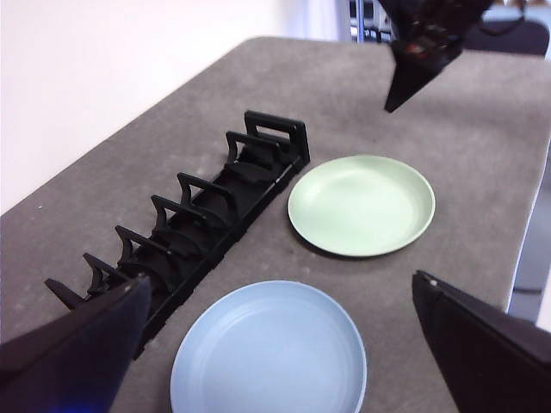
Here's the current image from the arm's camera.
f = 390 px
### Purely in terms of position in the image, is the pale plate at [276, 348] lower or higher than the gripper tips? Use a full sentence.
The pale plate at [276, 348] is lower in the image.

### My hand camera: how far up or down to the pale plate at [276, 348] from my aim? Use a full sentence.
The up/down offset of the pale plate at [276, 348] from the tool axis, in the gripper frame, is 0.223 meters down.

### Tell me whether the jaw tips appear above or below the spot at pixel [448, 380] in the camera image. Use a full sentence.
The jaw tips appear above the spot at pixel [448, 380] in the camera image.

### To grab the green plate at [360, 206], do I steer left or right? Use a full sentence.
The lateral correction needed for the green plate at [360, 206] is to the right.

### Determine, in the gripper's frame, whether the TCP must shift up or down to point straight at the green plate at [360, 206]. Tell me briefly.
Move down.

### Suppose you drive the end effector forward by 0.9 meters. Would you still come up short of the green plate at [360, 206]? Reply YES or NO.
NO.

